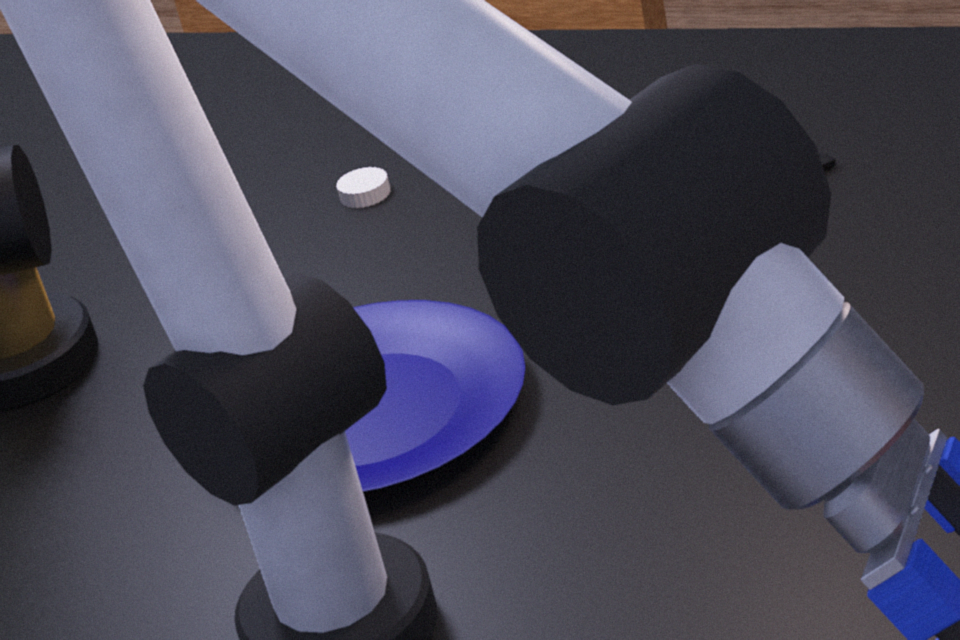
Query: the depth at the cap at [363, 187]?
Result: About 165 centimeters.
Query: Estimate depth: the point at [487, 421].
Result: It's 130 centimeters away.
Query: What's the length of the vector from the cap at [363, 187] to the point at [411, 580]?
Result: Roughly 58 centimeters.
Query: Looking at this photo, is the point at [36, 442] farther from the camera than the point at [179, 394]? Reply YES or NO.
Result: YES
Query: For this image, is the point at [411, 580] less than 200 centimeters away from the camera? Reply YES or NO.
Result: YES
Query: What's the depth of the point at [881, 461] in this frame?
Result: About 71 centimeters from the camera.
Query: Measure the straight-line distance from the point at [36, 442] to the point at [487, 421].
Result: Approximately 38 centimeters.
